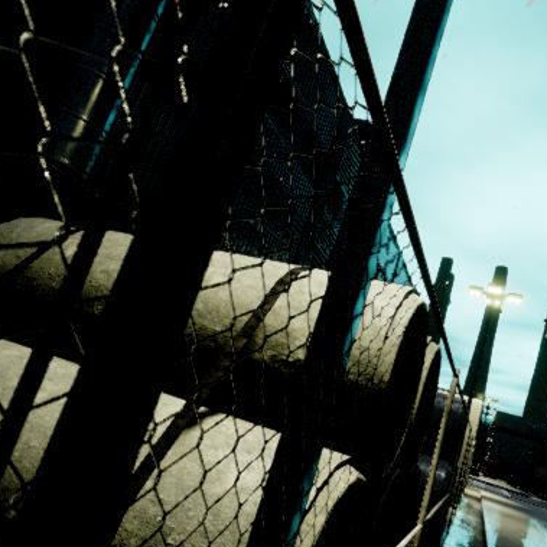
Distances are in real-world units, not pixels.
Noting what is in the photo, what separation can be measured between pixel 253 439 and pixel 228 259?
223 cm

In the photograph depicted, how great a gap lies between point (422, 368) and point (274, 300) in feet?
7.06

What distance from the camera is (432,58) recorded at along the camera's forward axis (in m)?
2.79

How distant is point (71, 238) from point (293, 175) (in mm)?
12802

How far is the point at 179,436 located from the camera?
3.50 meters

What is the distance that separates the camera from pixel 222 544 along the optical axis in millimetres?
2733

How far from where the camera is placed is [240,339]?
4.06 m

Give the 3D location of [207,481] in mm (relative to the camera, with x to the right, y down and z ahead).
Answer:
(-434, 1422, 3089)

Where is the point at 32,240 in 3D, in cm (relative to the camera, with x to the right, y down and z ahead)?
(-293, -37, 617)

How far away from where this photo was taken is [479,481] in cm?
4839

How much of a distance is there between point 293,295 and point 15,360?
277 cm

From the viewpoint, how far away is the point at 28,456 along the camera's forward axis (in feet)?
11.7

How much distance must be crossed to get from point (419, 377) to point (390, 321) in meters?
1.78

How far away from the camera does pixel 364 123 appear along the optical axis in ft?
74.0

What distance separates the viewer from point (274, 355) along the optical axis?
411 cm

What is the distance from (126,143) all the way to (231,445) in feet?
10.4

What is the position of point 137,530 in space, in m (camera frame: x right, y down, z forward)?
(-0.86, 1.67, 2.95)

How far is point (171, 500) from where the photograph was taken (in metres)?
3.03
